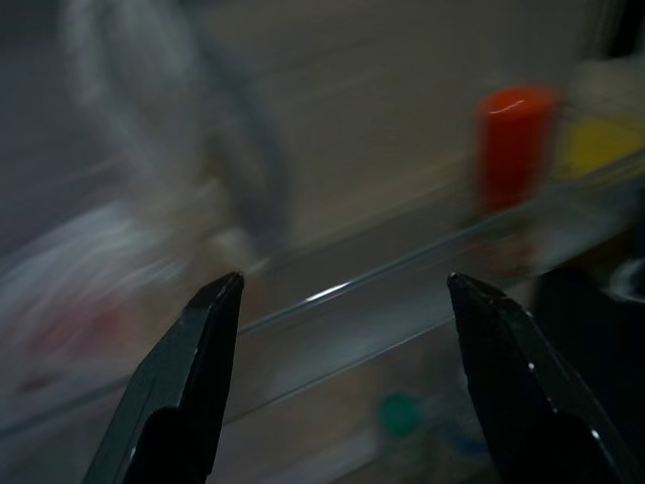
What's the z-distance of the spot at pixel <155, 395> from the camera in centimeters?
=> About 6.6 cm.
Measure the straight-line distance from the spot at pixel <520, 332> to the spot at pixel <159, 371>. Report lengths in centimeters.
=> Straight line: 6.7 cm.
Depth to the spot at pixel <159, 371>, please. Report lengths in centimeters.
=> It's about 7.0 cm away.
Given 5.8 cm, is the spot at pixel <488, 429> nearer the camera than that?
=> No.
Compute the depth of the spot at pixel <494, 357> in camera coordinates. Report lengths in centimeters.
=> I'd estimate 8.3 cm.
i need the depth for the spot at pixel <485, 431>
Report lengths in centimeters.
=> That's 8.6 cm.
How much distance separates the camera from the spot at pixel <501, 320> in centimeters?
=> Looks like 8.1 cm.
